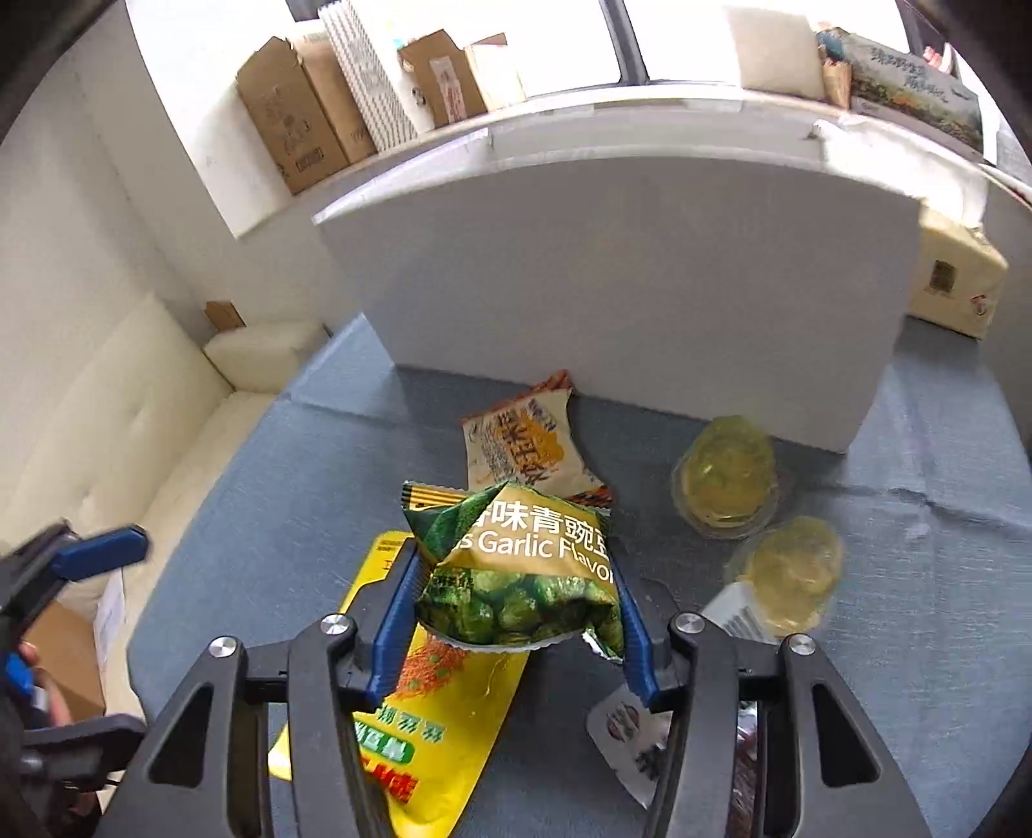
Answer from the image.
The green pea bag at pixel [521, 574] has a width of 43 mm.
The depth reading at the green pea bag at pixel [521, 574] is 85 mm.
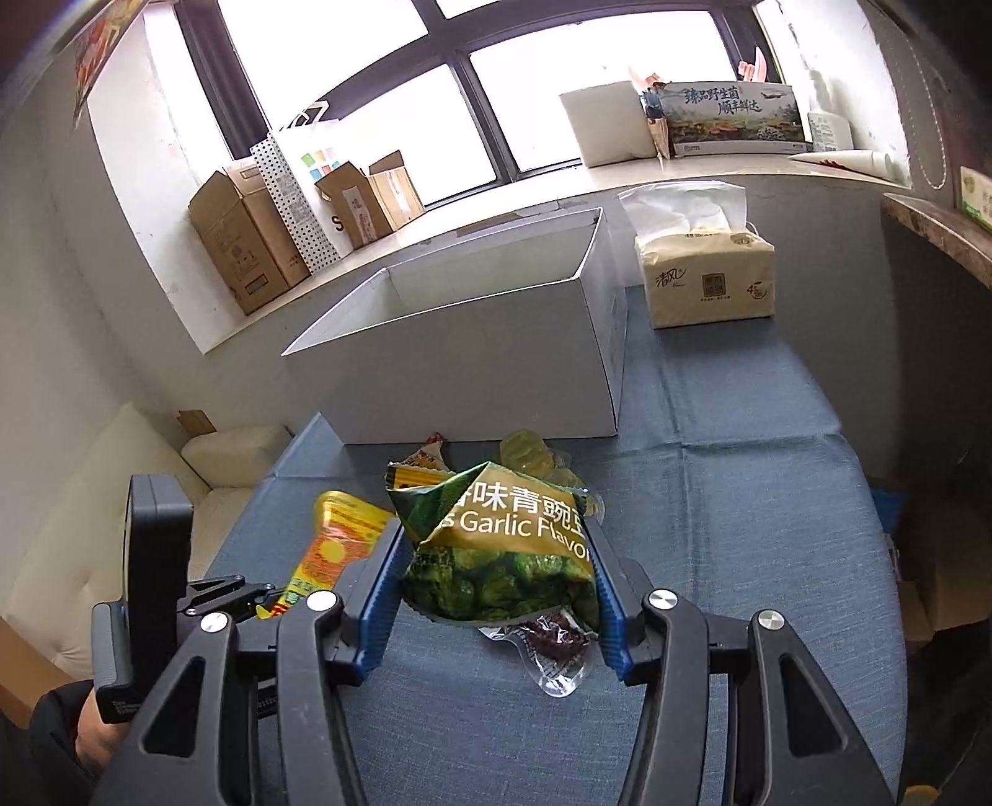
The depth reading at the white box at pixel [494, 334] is 236 mm.
